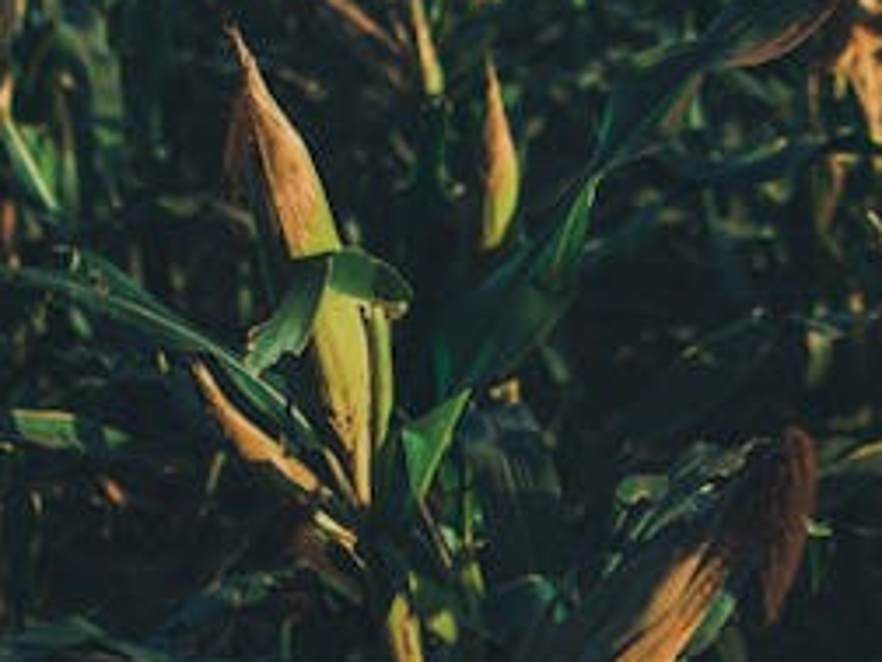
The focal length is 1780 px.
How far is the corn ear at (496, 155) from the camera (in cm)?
164.1
